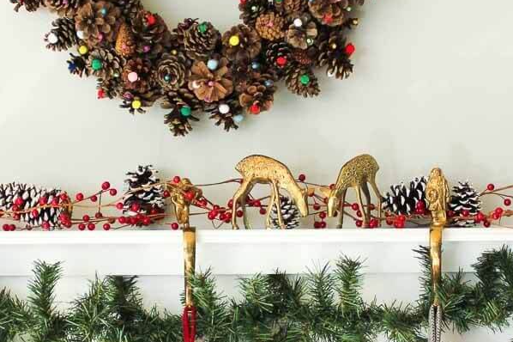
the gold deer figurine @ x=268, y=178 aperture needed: 0.10 metres
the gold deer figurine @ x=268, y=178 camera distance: 1.56 metres
